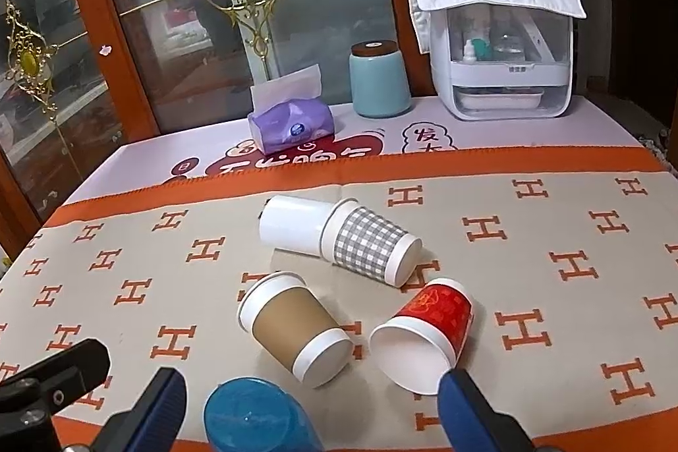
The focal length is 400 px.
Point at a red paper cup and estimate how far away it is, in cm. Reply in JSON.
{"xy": [429, 333], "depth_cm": 27.1}
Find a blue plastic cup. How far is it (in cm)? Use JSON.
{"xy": [261, 431], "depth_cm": 20.4}
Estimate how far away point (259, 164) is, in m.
0.662
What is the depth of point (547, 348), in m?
0.306
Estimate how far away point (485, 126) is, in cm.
62.5
